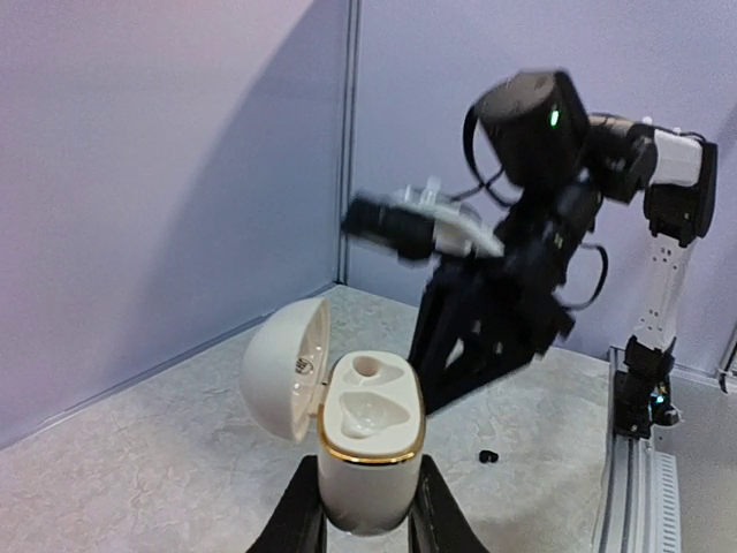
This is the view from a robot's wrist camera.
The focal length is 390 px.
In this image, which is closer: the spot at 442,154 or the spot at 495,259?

the spot at 495,259

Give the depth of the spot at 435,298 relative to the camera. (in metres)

roughly 0.244 metres

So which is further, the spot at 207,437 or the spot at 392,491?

the spot at 207,437

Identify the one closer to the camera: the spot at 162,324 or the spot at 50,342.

the spot at 50,342

